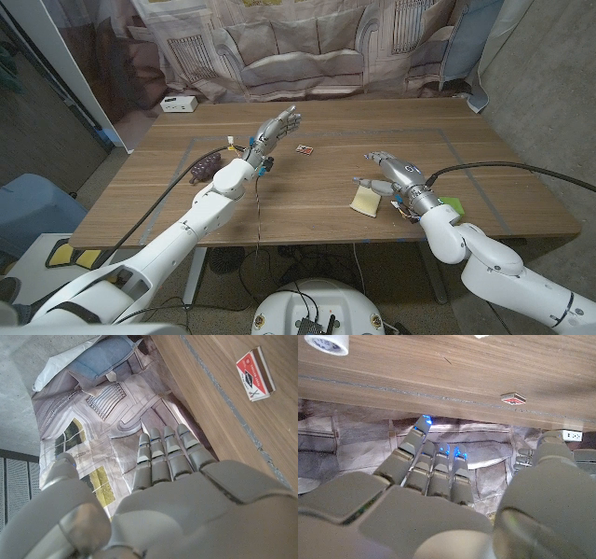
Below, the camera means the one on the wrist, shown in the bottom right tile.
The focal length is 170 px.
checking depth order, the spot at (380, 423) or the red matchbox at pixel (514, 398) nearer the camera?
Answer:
The nearer one is the red matchbox at pixel (514, 398).
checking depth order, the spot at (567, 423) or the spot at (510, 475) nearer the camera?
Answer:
The nearer one is the spot at (567, 423).
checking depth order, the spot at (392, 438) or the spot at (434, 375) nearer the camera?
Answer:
The nearer one is the spot at (434, 375).
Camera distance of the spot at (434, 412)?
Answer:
Its depth is about 0.665 m.
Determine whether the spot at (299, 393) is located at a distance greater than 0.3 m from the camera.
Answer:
yep
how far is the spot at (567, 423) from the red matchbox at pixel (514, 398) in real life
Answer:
Around 0.452 m, point to point.
